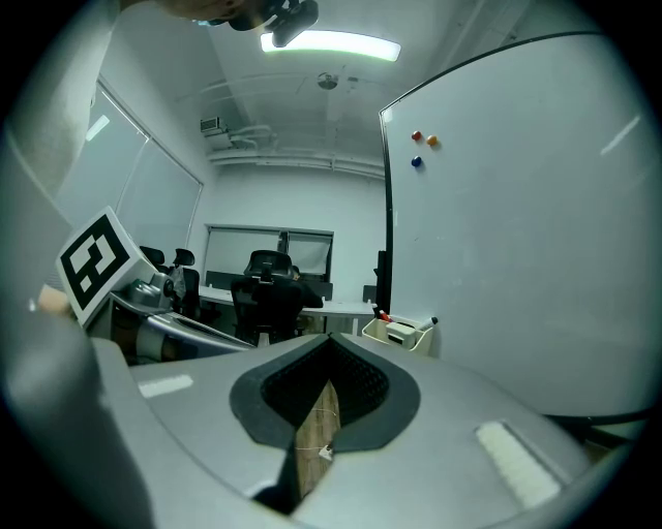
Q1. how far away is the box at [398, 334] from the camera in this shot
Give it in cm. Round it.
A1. 24 cm

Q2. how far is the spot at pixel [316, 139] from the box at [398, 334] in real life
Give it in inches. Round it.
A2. 111 in

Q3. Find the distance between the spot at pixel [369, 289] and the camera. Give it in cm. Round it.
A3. 215 cm

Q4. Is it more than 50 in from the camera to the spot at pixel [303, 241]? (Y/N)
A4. Y

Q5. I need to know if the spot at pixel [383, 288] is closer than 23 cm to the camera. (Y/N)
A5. N

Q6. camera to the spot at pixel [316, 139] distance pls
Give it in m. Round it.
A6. 2.13 m

